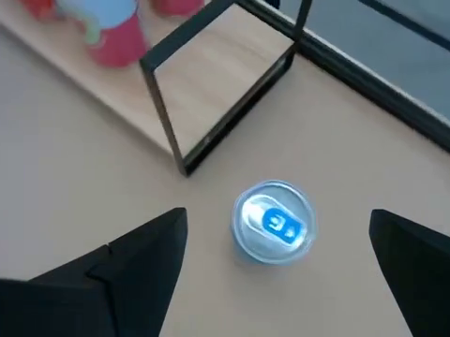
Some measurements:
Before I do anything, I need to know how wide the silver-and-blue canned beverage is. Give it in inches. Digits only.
2.1
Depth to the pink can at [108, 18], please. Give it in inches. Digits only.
10.1
